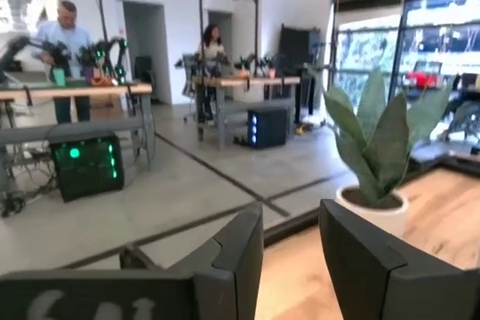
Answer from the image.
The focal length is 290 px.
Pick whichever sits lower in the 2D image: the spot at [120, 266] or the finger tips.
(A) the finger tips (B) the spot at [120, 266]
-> (B) the spot at [120, 266]
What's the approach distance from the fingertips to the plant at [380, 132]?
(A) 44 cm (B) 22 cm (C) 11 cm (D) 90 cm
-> (B) 22 cm
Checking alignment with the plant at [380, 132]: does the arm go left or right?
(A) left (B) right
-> (B) right
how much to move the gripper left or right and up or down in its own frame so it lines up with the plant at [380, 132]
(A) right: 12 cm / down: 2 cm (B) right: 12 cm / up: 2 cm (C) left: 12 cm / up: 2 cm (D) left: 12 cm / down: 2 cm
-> (A) right: 12 cm / down: 2 cm
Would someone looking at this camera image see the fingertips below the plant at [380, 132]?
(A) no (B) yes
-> (B) yes
